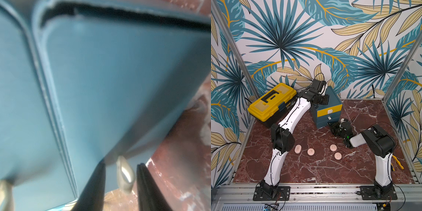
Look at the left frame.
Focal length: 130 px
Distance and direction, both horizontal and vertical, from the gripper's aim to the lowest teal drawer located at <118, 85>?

0.1 centimetres to the left; 6.9 centimetres up

